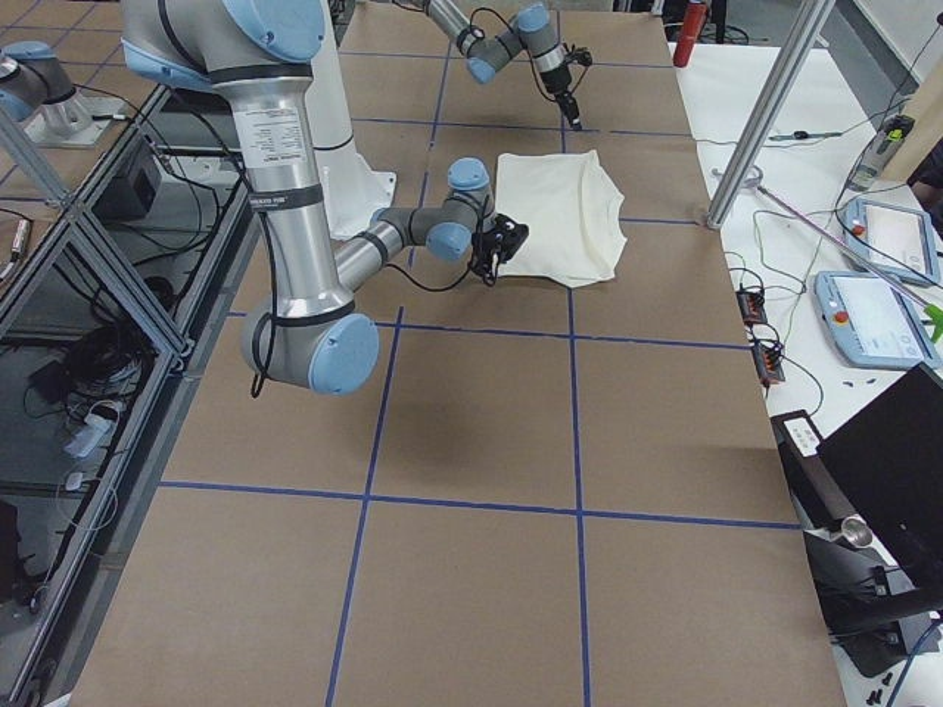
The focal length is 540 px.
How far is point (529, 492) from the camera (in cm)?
103.2
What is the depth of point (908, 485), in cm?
84.4
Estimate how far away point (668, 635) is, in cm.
89.3
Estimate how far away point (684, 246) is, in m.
1.408
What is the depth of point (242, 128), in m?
0.630
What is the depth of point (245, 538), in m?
0.980
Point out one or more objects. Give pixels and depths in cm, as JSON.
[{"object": "cream long-sleeve printed shirt", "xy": [570, 206], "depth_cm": 147.4}, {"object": "green strap wristwatch", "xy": [796, 134], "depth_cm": 187.0}, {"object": "aluminium frame post", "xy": [808, 25], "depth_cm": 101.3}, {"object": "red cylinder bottle", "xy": [693, 24], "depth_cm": 198.9}, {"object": "grabber reach tool", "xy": [756, 176], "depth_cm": 172.9}]
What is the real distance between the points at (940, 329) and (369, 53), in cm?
192.1
